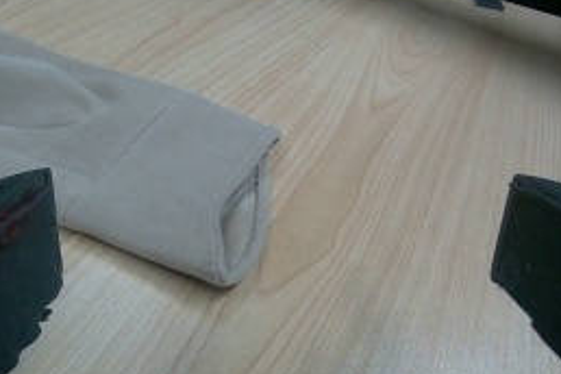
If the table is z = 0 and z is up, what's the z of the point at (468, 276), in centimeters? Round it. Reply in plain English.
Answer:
It's 0 cm up.
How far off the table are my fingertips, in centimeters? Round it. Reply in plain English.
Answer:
I'd estimate 4 cm.
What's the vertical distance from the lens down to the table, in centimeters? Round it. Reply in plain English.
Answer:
The camera is at 12 cm.
